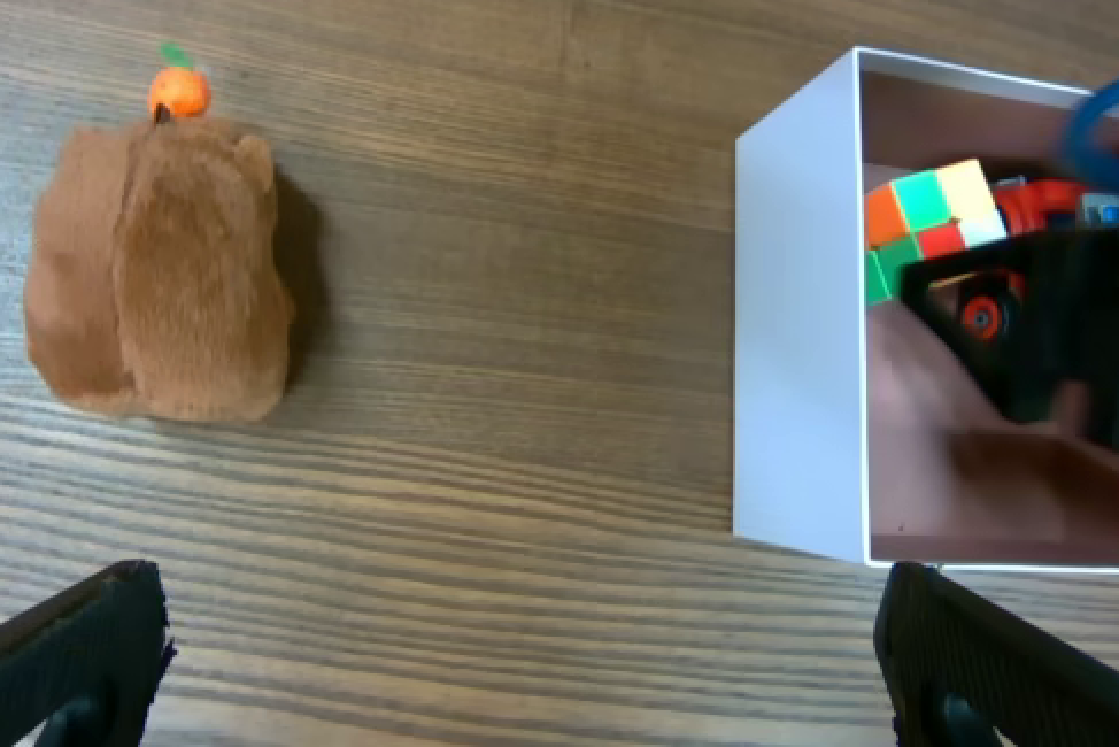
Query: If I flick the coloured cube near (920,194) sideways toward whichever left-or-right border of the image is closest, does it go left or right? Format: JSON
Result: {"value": "right"}
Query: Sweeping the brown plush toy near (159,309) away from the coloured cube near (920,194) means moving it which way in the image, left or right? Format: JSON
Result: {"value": "left"}
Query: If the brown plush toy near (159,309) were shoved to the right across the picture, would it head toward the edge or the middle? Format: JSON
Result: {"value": "the middle"}
